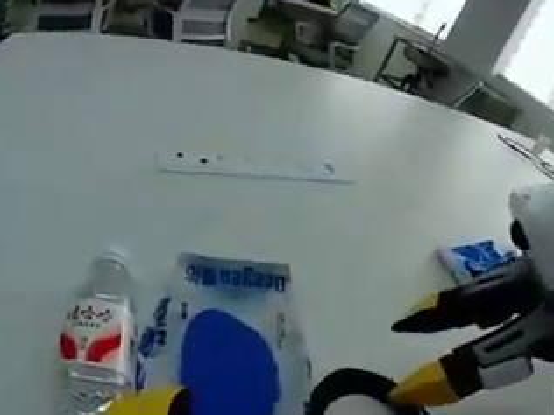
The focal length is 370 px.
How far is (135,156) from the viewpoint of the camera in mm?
451

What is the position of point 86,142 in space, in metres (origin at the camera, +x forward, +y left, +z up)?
(0.445, 0.260, 0.087)

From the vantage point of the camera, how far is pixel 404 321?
0.27 meters

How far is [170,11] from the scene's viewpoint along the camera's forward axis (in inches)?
82.13

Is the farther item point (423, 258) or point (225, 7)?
point (225, 7)

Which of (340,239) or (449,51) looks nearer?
(340,239)

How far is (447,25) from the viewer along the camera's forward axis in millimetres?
2852

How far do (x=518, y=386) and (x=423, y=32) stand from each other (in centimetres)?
359.1

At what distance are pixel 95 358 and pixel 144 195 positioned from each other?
0.773ft

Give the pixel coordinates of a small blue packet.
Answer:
(475, 258)

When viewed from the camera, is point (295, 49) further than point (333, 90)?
Yes

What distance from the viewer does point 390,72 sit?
3.13m

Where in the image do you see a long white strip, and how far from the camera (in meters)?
(255, 168), 0.506 meters

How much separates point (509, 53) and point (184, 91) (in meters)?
2.72

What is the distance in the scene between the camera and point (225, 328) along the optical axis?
0.28m

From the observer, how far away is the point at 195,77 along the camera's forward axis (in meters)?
0.71

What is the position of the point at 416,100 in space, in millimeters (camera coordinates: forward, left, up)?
(1179, -467, 380)

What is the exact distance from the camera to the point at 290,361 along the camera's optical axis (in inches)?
10.80

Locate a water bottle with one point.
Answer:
(95, 340)

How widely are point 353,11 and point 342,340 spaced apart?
10.792ft
